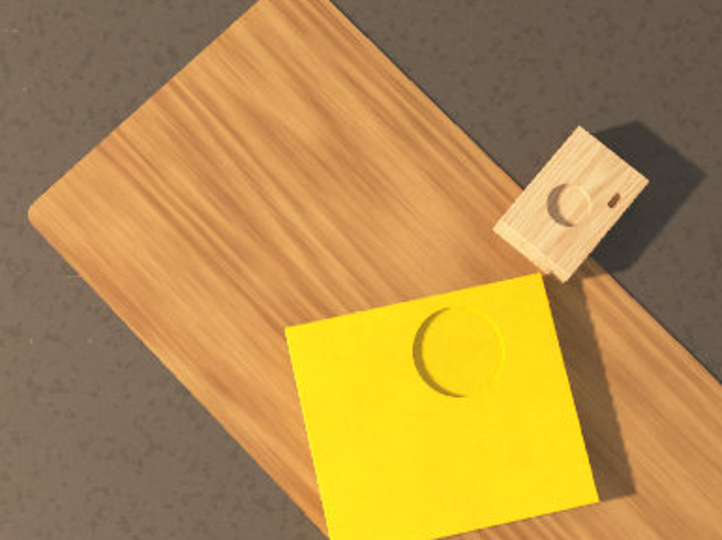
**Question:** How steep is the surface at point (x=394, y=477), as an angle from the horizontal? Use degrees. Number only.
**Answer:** 0

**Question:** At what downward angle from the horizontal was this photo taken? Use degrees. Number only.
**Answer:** 78

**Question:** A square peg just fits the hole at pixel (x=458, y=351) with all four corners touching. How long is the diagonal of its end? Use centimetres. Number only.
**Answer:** 5

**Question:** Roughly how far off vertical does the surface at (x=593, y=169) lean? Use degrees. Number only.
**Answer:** 90

